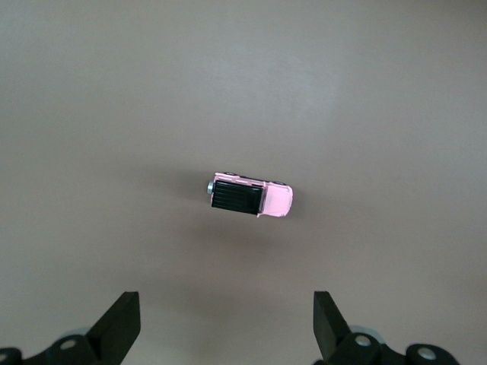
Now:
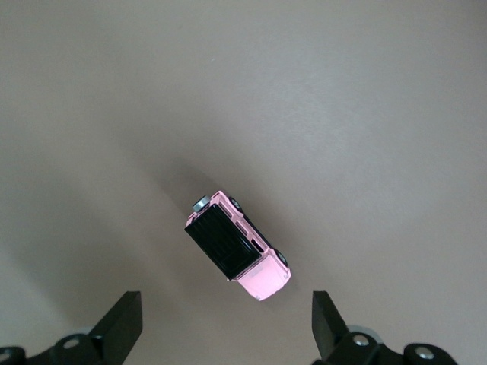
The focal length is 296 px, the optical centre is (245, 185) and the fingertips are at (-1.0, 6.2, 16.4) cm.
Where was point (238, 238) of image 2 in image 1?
[243, 188]
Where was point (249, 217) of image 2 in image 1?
[244, 175]
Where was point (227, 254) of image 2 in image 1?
[244, 201]
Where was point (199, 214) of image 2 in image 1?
[213, 192]
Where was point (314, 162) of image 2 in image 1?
[254, 116]
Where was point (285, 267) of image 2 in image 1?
[284, 186]
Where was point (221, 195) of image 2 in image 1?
[217, 175]
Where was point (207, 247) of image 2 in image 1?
[230, 206]
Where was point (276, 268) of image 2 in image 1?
[278, 190]
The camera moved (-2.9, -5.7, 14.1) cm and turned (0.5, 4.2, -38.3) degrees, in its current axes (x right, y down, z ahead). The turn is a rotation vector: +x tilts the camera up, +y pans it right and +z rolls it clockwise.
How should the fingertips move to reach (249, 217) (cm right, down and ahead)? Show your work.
Match in image 1: (244, 175)
Lens distortion: small
Corrected for the turn = (244, 175) rotated by (-0.5, -4.2, 38.3) degrees = (229, 172)
Disparity in y = 172 − 217 = -45 px
Pixels from centre = 172 − 185 = -13 px
Depth = (focal length × move down − pixels from centre × move ahead) ÷ disparity = (296 × (-5.7) − (-13) × 14.1) ÷ (-45) = (-1687.2 − (-183.3)) ÷ (-45) = -1503.9 ÷ (-45) = 33.4 cm
Right of the camera = (x − centre x) × depth ÷ focal length = (249 − 245) × 33.4 ÷ 296 = 0.5 cm
Down from the camera = (y − centre y) × depth ÷ focal length = (217 − 185) × 33.4 ÷ 296 = 3.6 cm
Offset = (right, down, depth) − fingertips = (0.5, 3.6, 33.4) − (-1.0, 6.2, 16.4) = (1.5, -2.6, 17.0) cm
Between the fingers? no
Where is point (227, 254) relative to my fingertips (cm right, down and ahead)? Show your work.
Match in image 1: (244, 201)
Lens distortion: small
Corrected for the turn = (244, 201) rotated by (-0.5, -4.2, 38.3) degrees = (213, 192)
Disparity in y = 192 − 254 = -62 px
Pixels from centre = 192 − 185 = 7 px
Depth = (focal length × move down − pixels from centre × move ahead) ÷ disparity = (296 × (-5.7) − 7 × 14.1) ÷ (-62) = (-1687.2 − 98.7) ÷ (-62) = -1785.9 ÷ (-62) = 28.8 cm
Right of the camera = (x − centre x) × depth ÷ focal length = (227 − 245) × 28.8 ÷ 296 = -1.8 cm
Down from the camera = (y − centre y) × depth ÷ focal length = (254 − 185) × 28.8 ÷ 296 = 6.7 cm
Offset = (right, down, depth) − fingertips = (-1.8, 6.7, 28.8) − (-1.0, 6.2, 16.4) = (-0.8, 0.5, 12.4) cm
Between the fingers? no
